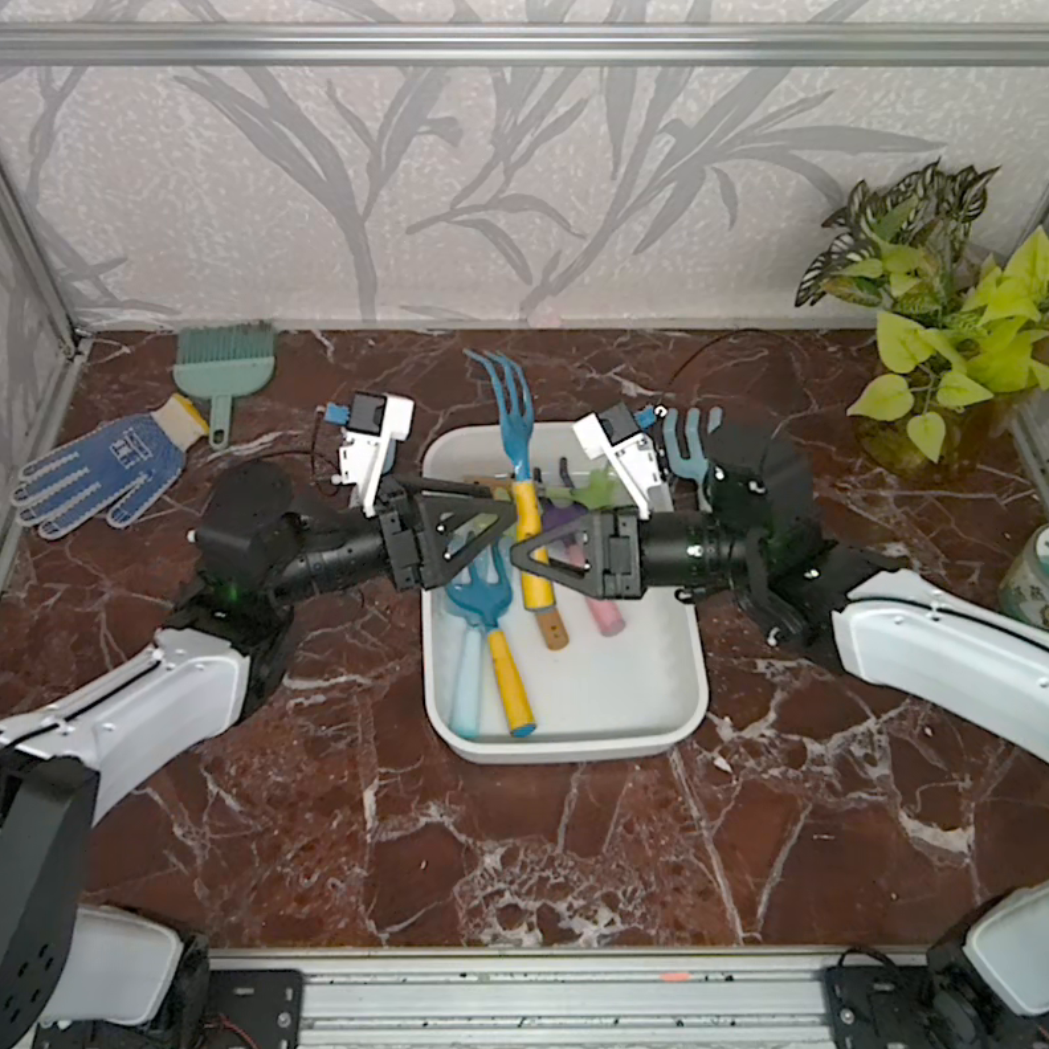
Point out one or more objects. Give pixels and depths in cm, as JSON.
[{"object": "potted green plant", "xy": [967, 331], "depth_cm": 90.2}, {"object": "blue dotted work glove", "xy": [134, 458], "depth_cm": 109.9}]
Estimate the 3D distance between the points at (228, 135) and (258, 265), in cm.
18.9
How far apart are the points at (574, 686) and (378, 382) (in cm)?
44.3
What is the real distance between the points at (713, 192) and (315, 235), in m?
0.470
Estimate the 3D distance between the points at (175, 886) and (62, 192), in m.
0.748
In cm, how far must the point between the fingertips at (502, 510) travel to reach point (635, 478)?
10.6
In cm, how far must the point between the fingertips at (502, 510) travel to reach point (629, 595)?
12.4
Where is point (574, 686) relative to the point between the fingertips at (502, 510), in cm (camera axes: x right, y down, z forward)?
7.1, 18.5, 16.6
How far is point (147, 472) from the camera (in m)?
1.083
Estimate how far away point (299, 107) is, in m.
1.039
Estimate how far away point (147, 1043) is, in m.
0.678
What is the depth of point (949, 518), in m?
1.058
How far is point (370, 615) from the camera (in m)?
0.978
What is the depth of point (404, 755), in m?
0.889
